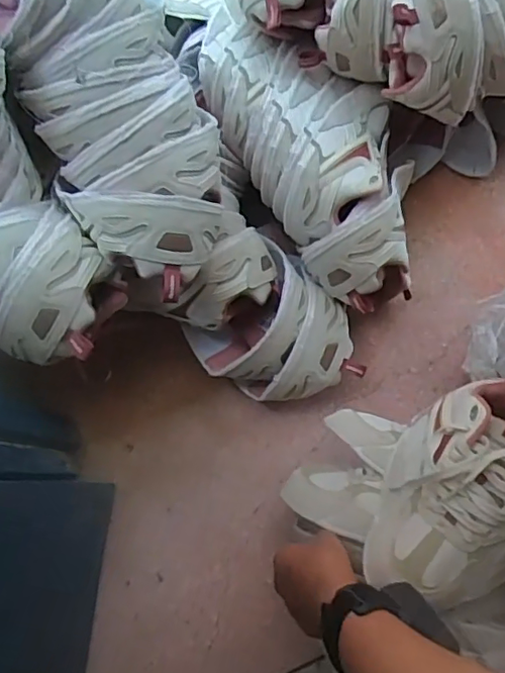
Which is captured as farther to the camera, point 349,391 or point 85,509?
point 349,391

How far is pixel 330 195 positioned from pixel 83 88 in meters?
0.276

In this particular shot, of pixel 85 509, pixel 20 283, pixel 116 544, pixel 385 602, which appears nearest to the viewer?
pixel 385 602

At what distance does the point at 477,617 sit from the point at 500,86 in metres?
0.556

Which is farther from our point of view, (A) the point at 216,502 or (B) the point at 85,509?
(A) the point at 216,502

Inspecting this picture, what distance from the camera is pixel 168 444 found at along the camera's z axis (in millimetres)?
716

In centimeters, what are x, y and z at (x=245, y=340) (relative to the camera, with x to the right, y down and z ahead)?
(-0.8, 0.4, 70.0)

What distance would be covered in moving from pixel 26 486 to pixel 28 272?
19.4 centimetres

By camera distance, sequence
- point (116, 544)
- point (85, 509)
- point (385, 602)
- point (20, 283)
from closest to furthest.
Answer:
point (385, 602), point (20, 283), point (85, 509), point (116, 544)

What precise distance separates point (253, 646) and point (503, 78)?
694mm

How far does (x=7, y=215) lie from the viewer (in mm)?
566

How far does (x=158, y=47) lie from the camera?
1.936ft

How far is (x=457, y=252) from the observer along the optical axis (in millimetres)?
753

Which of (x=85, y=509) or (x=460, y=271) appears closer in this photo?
(x=85, y=509)

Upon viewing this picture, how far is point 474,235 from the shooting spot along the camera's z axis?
0.753m

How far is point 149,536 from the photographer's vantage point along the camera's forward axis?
2.259 ft

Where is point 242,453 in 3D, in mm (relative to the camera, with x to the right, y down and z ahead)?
(-12, 142, 705)

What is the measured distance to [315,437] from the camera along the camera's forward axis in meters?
0.695

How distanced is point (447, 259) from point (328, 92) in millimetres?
269

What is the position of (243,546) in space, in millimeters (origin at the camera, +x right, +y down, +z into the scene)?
(-10, 242, 678)

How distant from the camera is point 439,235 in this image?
0.760 metres

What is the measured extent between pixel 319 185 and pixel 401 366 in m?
0.252

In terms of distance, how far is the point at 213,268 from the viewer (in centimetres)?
60.8
